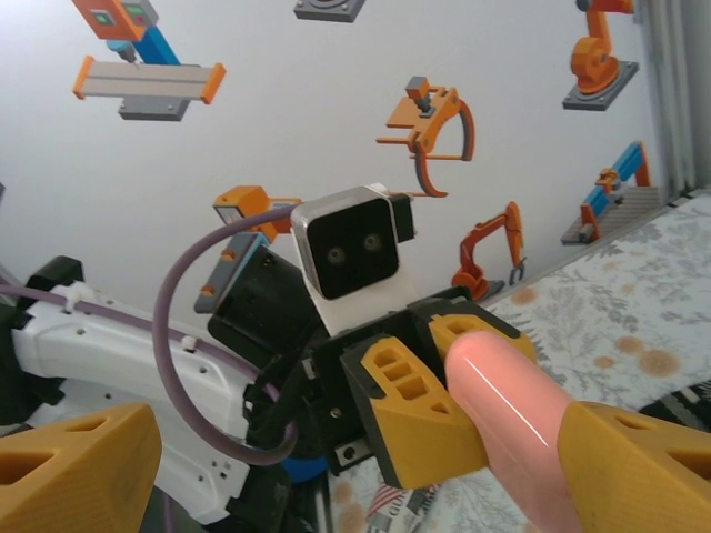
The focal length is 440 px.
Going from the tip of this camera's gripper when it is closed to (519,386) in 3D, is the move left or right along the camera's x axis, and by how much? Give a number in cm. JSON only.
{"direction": "right", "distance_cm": 4.6}

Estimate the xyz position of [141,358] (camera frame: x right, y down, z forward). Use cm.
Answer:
(-15.6, 6.7, 31.5)

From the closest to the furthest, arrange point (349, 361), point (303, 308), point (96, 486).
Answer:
point (96, 486)
point (349, 361)
point (303, 308)

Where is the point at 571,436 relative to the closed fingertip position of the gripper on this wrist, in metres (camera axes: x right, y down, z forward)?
(0.044, 0.001, -0.003)

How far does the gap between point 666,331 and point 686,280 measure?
9.7 cm

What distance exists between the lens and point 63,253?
2.085 feet

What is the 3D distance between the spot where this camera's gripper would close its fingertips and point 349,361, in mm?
89

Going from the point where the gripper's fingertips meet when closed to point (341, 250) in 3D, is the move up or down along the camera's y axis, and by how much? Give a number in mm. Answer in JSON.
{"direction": "up", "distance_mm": 41}

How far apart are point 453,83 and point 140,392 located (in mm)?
558

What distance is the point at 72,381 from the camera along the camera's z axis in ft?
1.083

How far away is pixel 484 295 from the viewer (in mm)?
803

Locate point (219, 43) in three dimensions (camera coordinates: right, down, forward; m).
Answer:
(-0.176, -0.284, 0.557)

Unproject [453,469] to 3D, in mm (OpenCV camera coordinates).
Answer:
(31, 66, 141)

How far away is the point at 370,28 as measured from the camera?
57.8 centimetres

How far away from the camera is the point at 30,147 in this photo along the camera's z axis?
57.1 centimetres

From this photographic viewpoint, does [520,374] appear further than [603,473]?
Yes

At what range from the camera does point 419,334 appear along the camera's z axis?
0.212m

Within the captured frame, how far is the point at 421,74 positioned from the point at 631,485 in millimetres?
626

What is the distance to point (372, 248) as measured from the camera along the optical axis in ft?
0.661

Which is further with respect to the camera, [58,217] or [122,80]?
[58,217]

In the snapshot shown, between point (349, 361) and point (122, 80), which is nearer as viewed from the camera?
point (349, 361)

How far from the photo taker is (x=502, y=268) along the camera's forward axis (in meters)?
0.783

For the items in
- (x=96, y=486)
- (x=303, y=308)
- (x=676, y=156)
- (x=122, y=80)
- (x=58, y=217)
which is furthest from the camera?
(x=676, y=156)

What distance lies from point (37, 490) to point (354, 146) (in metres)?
0.620

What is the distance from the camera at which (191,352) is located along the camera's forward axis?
0.318 meters

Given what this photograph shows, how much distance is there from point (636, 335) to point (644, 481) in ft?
1.865

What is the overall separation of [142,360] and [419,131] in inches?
19.56
